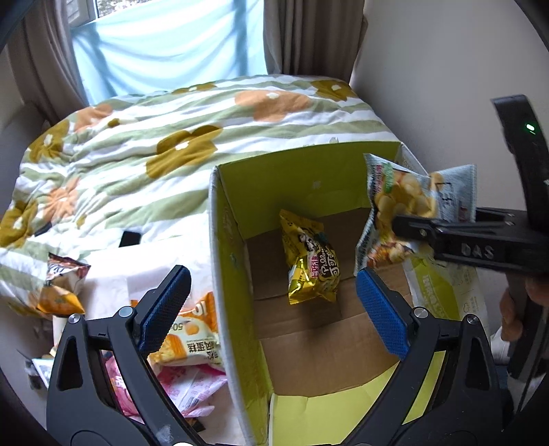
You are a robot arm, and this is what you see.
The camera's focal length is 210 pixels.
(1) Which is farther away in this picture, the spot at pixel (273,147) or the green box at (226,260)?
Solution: spot at pixel (273,147)
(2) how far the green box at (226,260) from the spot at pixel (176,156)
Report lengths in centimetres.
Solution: 56.4
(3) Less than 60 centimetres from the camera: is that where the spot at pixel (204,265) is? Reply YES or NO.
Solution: YES
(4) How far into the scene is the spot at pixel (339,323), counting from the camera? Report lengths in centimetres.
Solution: 23.8
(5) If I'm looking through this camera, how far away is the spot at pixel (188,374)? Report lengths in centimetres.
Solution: 18.0
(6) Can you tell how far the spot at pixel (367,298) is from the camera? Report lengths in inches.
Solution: 3.9
